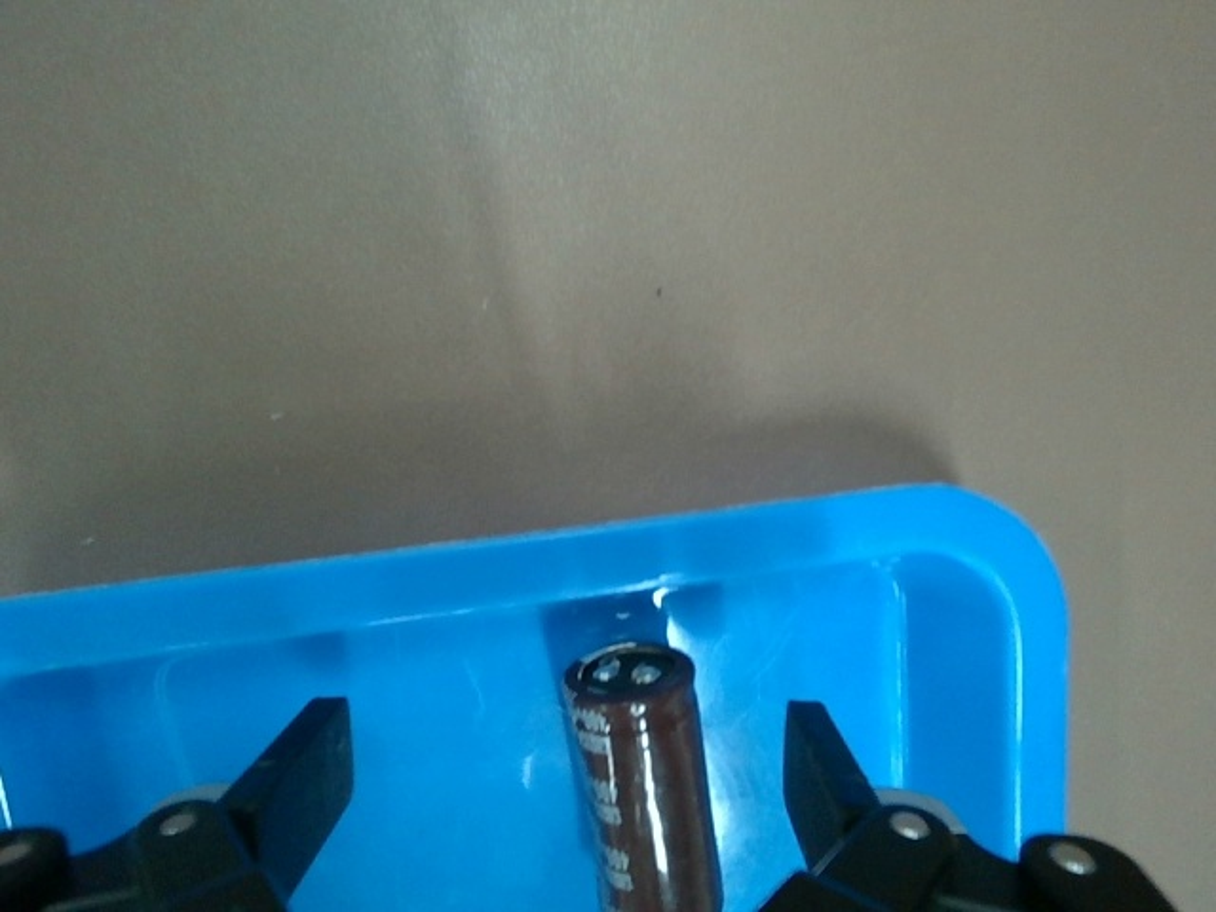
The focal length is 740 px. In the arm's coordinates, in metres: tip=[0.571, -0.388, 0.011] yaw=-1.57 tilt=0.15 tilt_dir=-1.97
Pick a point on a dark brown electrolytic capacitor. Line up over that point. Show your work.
Dark brown electrolytic capacitor: at (631, 702)
Spot straight below the gripper: (567, 742)
Gap right in the picture ≈ 0.012 m
Gap up in the picture ≈ 0.013 m
Picture right, in the arm's axes = (cos(yaw), sin(yaw)) = (cos(-1.57), sin(-1.57)) = (0.001, -1.000)
Picture up, in the arm's axes = (-sin(yaw), cos(yaw)) = (1.000, 0.001)
Move = gap right · picture right + gap up · picture up = 0.012 · (0.001, -1.000) + 0.013 · (1.000, 0.001) = (0.013, -0.012) m
New position = tip + move = (0.571, -0.388) + (0.013, -0.012) = (0.584, -0.400) m
Length of the move = √(0.013² + (-0.012)²) = 0.018 m
Lined up already (within 0.02 m)? 0.018 < 0.02, so yes
